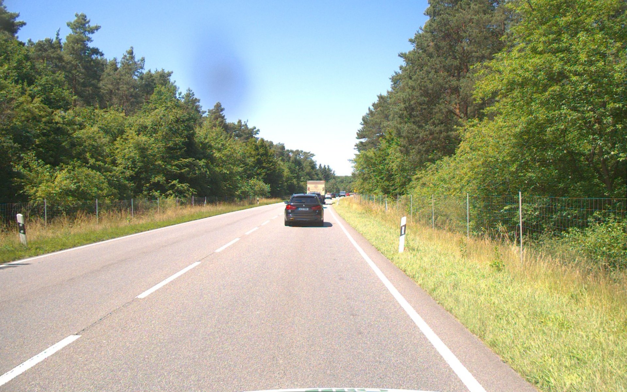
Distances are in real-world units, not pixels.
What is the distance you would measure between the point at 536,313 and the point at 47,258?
10801mm

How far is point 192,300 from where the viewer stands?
295 inches

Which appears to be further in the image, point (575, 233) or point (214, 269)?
point (575, 233)

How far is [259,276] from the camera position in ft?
32.0

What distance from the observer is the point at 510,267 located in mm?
10314

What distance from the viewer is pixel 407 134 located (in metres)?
41.6

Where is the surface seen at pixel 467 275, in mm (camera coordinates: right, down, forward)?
(2703, 1422, 9566)

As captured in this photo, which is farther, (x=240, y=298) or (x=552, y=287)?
(x=552, y=287)

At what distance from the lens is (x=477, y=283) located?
8535 millimetres

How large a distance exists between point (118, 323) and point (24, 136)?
83.2 feet

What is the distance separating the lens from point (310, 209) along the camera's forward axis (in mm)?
23516

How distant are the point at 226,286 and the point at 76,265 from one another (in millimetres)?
4268

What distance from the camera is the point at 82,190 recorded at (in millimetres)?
29985

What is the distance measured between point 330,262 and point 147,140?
4191 centimetres

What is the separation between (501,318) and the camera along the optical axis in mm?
6156

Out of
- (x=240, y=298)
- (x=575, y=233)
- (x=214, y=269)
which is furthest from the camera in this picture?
(x=575, y=233)

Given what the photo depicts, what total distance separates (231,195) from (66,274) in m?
63.3

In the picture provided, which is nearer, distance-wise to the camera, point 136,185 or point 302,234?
point 302,234

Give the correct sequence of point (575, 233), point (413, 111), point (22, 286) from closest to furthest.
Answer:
1. point (22, 286)
2. point (575, 233)
3. point (413, 111)

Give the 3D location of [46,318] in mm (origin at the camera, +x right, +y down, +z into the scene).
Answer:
(-3262, 1437, 6332)

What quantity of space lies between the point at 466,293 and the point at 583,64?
972 cm

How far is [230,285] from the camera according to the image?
8701 mm

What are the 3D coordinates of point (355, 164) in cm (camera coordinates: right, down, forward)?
(488, -358, 6977)
